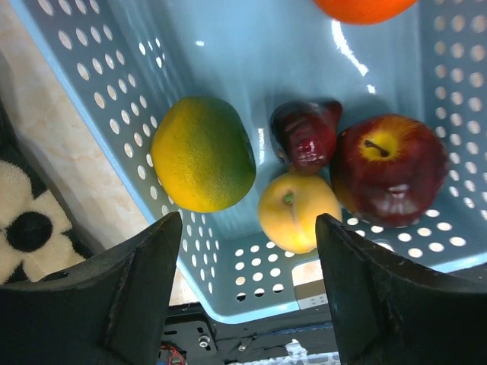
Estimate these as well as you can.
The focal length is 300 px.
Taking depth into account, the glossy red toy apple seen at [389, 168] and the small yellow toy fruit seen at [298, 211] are 6.5 cm apart.
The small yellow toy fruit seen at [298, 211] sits 20.8 cm from the camera.
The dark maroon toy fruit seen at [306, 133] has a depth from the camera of 18.7 cm.
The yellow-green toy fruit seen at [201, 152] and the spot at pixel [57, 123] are 14.1 cm apart.
